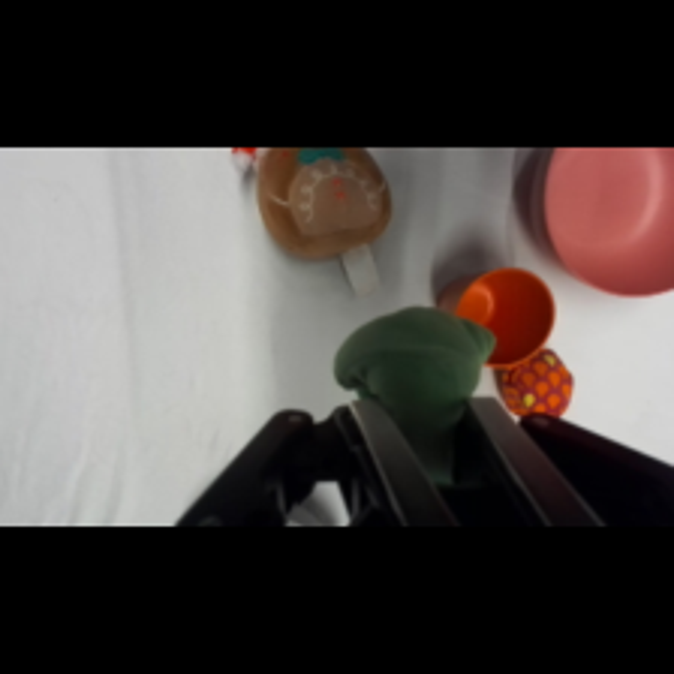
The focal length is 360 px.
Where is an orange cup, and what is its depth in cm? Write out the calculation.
Pixel: (516, 305)
Endpoints: (486, 274), (534, 354)
Size in pixels = sqrt((534 - 486)**2 + (354 - 274)**2) = 93 px
Actual size ~ 8.4 cm
Distance = focal length * actual size / size in pixels = 360 * 8.4 / 93 = 32.5 cm
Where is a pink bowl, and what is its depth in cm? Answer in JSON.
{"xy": [609, 212], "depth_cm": 34.1}
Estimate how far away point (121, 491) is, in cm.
39.3
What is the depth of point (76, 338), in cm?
35.6
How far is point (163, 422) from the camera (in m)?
0.38
